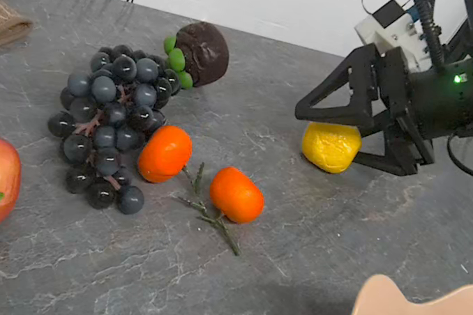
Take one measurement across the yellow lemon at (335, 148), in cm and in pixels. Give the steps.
Real span: about 5.4 cm
Edge pixels: (302, 146), (358, 150)
Span in the image = sqrt((358 - 302)^2 + (150 - 146)^2) = 56 px
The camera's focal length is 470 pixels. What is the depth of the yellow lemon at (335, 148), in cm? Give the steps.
Distance = focal length * real span / span in the image = 470 * 5.4 / 56 = 45.3 cm
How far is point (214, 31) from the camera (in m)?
0.471
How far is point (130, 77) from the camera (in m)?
0.350
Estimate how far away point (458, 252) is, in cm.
47.0
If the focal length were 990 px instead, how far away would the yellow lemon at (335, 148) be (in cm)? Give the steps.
Distance = focal length * real span / span in the image = 990 * 5.4 / 56 = 95.5 cm
